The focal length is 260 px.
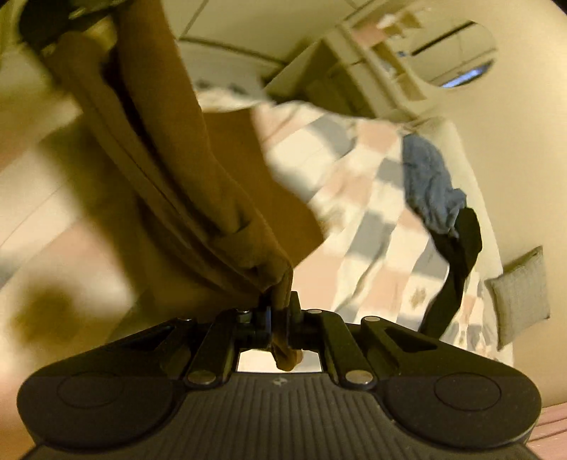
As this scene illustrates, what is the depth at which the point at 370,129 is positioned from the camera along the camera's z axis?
2.367 feet

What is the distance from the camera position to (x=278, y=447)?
0.115 ft

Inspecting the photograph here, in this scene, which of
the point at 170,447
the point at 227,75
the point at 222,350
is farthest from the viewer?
the point at 227,75

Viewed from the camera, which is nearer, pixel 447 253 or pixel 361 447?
pixel 361 447

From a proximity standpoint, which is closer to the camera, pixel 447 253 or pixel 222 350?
pixel 222 350

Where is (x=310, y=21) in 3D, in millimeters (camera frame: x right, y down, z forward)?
(162, -1307, 1169)

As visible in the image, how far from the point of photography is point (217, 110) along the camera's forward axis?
346mm

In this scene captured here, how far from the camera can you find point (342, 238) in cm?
48.0

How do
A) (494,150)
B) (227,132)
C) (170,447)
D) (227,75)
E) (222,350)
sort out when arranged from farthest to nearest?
(227,75) → (494,150) → (227,132) → (222,350) → (170,447)

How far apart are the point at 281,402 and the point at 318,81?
1.775m

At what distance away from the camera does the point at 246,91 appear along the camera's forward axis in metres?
1.350

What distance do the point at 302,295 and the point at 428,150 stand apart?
738 mm

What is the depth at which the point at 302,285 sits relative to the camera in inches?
14.67

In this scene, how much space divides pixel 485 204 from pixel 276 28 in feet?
4.988

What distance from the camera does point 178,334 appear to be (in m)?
0.072

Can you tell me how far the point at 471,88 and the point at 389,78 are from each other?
489 mm

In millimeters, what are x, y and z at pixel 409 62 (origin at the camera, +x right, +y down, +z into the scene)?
(739, -1047, 1160)

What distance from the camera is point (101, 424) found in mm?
32

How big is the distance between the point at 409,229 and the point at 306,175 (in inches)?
14.34

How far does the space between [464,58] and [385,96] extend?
2.198 m

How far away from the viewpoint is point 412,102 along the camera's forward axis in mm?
1214

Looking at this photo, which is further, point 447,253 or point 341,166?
point 447,253

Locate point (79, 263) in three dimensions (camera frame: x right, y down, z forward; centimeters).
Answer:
(-18.5, 2.0, 18.8)
